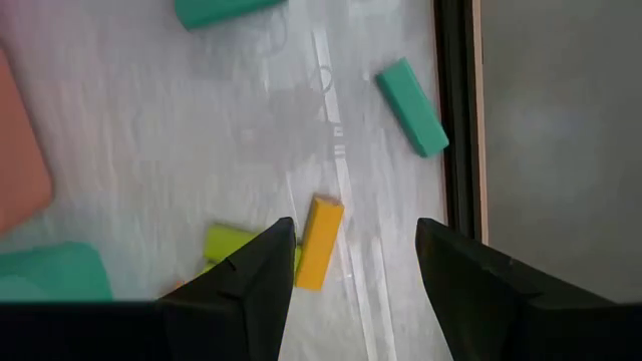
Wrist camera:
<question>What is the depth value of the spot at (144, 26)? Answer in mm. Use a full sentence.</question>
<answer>The z-distance from the camera to the spot at (144, 26) is 236 mm.</answer>
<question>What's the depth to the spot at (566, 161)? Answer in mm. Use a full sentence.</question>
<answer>The distance between the lens and the spot at (566, 161) is 308 mm.</answer>
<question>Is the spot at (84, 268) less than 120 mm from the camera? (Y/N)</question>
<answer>N</answer>
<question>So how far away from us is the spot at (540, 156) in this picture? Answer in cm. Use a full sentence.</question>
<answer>From where the picture was taken, the spot at (540, 156) is about 30.0 cm away.</answer>
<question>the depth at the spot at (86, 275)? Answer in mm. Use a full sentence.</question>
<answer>The distance from the camera to the spot at (86, 275) is 257 mm.</answer>
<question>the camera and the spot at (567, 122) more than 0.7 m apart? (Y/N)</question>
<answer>N</answer>
